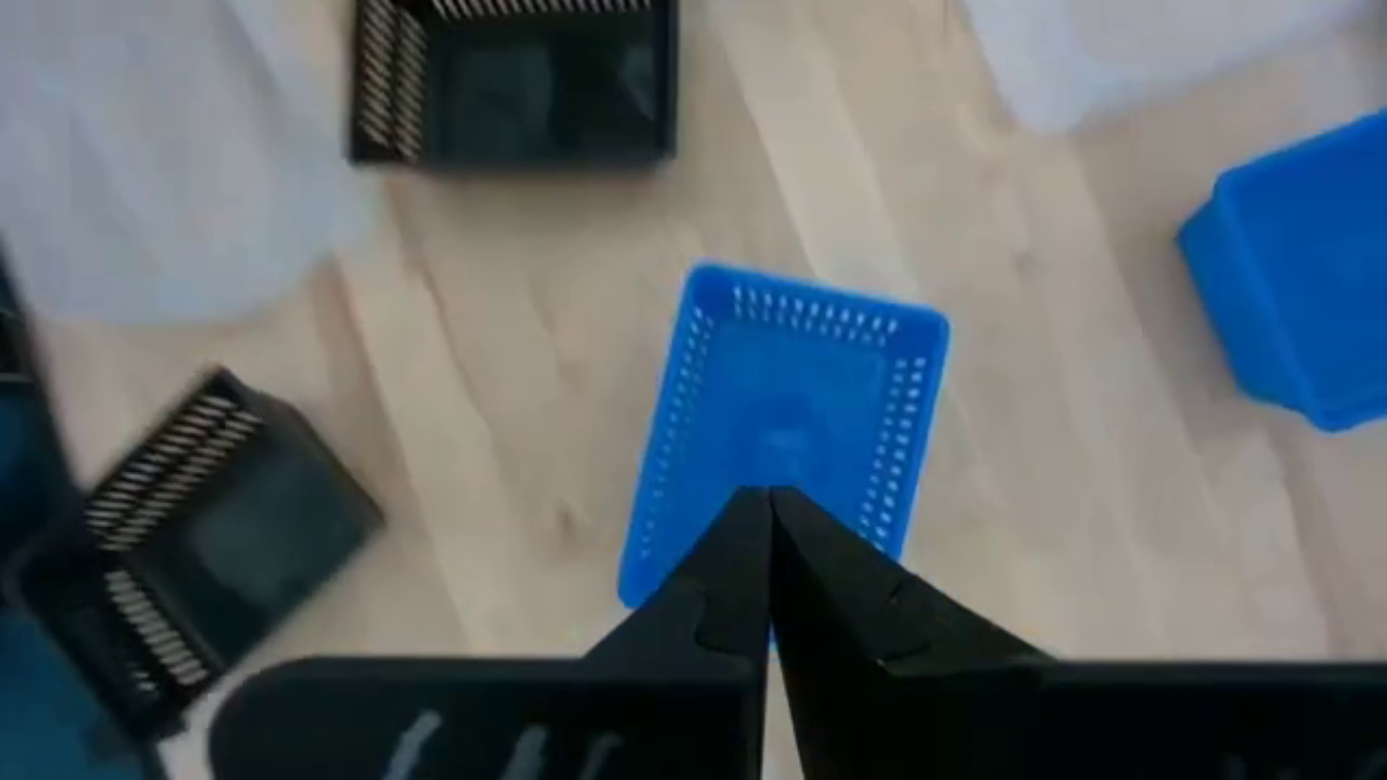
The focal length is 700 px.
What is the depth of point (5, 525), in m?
0.383
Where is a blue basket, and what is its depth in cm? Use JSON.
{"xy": [807, 365], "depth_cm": 34.8}
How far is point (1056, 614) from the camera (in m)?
0.334
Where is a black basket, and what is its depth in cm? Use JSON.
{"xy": [228, 516], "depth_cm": 37.2}
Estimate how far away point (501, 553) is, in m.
0.359
